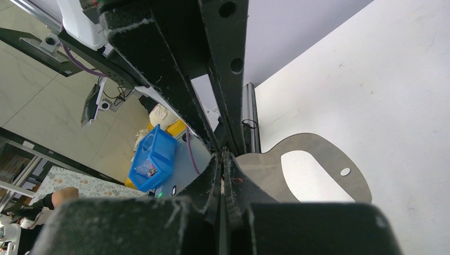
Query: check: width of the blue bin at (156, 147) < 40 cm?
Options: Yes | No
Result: Yes
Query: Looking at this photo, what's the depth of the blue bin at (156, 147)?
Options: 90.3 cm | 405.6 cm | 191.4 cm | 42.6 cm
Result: 90.3 cm
